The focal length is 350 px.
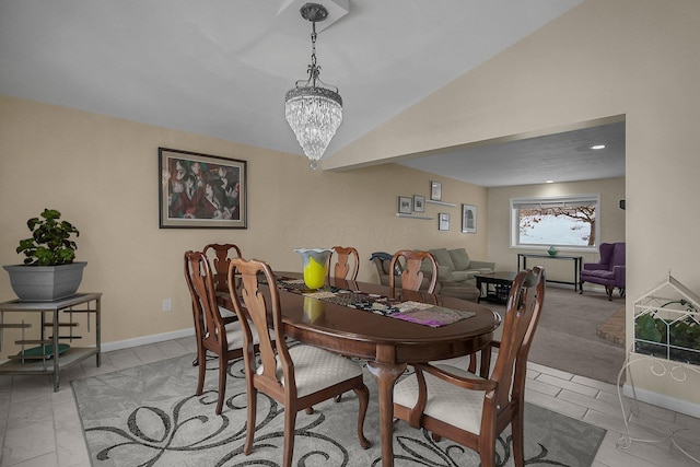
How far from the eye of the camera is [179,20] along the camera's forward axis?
2.32 m

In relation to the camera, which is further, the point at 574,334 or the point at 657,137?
the point at 574,334

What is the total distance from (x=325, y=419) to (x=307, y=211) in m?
2.95

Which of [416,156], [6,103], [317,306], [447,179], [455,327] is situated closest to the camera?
[455,327]

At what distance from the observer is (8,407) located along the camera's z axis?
84.7 inches

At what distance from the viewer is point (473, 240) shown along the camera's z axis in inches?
315

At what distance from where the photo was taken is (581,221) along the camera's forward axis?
723 cm

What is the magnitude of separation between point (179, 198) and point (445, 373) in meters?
3.18

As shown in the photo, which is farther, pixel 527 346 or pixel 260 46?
pixel 260 46

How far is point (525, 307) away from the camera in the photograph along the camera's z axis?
124 cm

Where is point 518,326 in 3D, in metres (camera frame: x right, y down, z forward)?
(0.60, 0.33, 1.23)

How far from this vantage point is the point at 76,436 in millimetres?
1861

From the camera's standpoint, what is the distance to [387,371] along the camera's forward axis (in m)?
1.34

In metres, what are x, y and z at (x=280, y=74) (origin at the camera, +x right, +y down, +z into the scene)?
(-0.60, -1.37, 3.01)

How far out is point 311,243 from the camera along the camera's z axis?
4.66 metres

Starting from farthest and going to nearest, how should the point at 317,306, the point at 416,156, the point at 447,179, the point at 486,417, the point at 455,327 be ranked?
the point at 447,179 > the point at 416,156 > the point at 317,306 > the point at 455,327 > the point at 486,417

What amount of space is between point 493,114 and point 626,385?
7.28ft

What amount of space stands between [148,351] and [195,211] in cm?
141

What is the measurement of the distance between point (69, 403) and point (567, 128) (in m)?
3.90

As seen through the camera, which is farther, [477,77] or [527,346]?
[477,77]

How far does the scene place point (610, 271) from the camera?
6047mm

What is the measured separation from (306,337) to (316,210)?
10.7 feet

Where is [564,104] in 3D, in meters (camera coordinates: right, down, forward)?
(1.56, -0.94, 2.54)
